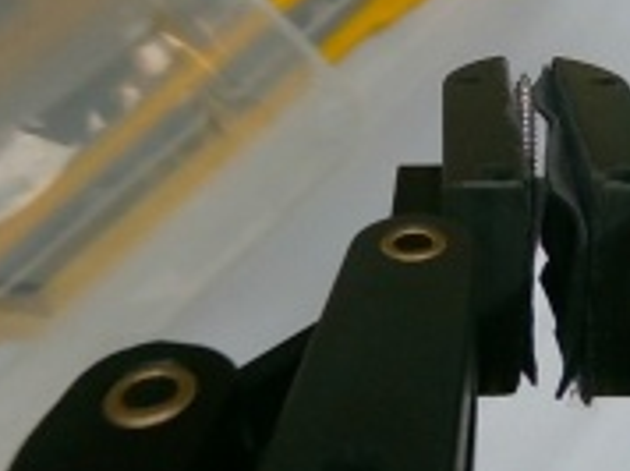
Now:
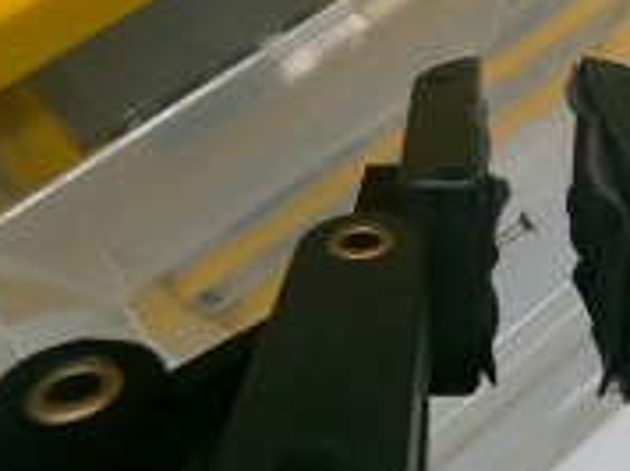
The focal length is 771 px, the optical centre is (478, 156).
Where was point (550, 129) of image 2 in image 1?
[353, 76]
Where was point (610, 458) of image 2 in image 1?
hidden
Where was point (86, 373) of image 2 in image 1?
on the gripper
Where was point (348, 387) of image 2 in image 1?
on the gripper
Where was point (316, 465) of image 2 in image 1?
on the gripper
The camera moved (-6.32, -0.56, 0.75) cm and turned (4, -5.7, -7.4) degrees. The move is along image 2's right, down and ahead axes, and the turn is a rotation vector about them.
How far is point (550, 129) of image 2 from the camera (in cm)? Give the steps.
In image 1: (353, 76)
Lens distortion: small
With the camera's turn undone = (353, 76) rotated by (-4, 5.7, 7.4) degrees = (439, 120)
Disparity in x = 439 − 550 = -111 px
Pixels from centre = 439 − 478 = -39 px
Depth = (focal length × move right − pixels from centre × move ahead) ÷ disparity = (771 × (-6.32) − (-39) × 0.75) ÷ (-111) = (-4872.72 − (-29.25)) ÷ (-111) = -4843.47 ÷ (-111) = 43.6 cm
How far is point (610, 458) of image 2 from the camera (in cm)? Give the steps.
In image 1: hidden, so can't triangulate
Estimated depth ≈ 38.8 cm
